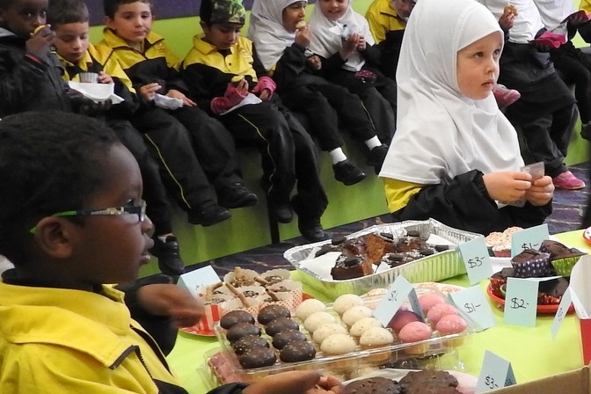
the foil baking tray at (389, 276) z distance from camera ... 1.91 meters
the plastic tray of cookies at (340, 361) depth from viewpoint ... 1.63 meters
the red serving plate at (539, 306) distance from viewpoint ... 1.75 meters
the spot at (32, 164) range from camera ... 1.28 meters
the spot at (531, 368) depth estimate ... 1.62 meters
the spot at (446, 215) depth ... 2.21 meters
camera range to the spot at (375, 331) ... 1.66 meters
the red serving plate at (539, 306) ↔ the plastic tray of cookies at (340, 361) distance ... 0.34 meters
